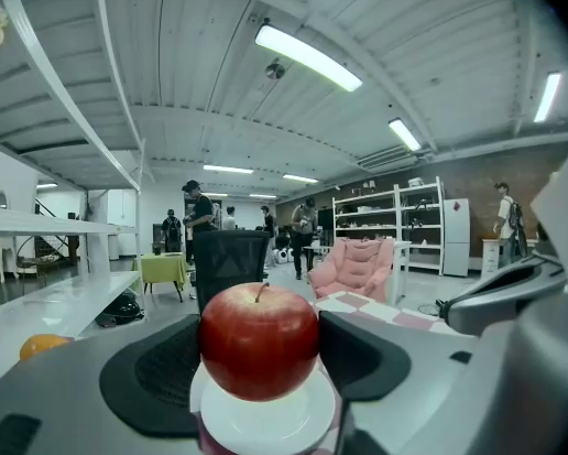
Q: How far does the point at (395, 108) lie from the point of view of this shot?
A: 2.13 meters
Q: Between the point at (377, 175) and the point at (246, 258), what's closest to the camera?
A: the point at (246, 258)
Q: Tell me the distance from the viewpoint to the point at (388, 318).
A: 0.30 meters
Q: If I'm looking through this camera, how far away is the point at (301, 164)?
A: 4.50 meters
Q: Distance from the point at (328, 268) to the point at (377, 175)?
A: 4.14 meters
